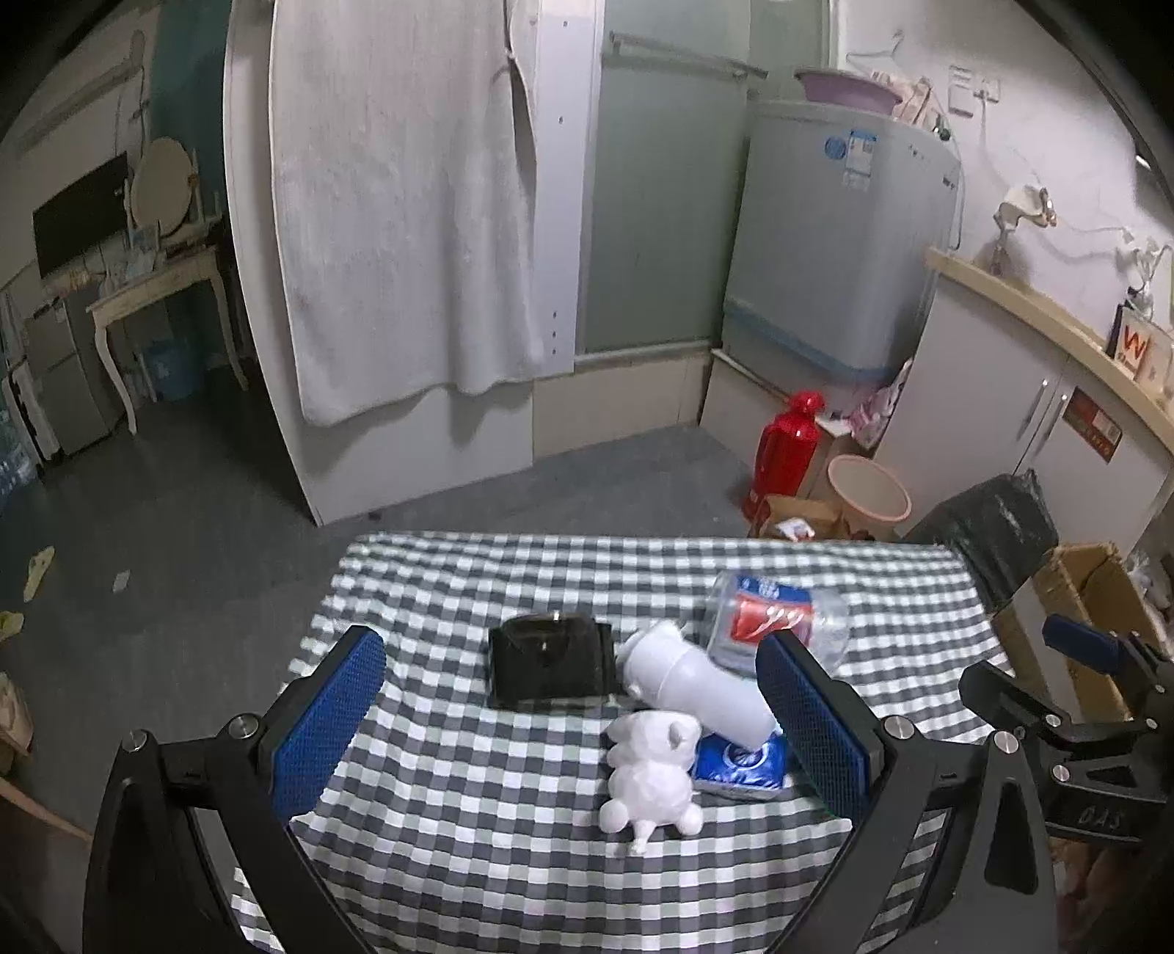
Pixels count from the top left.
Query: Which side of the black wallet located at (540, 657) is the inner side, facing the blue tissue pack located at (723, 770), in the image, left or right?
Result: right
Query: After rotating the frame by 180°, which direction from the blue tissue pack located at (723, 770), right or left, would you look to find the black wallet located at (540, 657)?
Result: right
